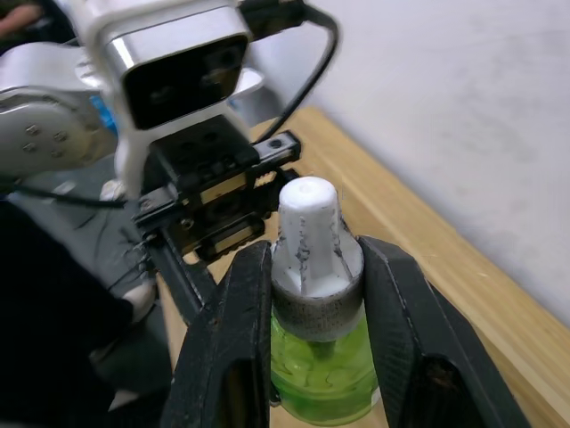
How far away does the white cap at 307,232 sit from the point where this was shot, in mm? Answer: 79 mm
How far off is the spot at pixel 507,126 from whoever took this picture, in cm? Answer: 26 cm
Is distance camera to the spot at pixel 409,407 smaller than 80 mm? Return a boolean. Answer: true
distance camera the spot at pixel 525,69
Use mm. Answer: 233 mm
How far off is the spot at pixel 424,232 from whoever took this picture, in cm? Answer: 35 cm
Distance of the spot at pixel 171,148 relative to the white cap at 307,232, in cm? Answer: 8 cm
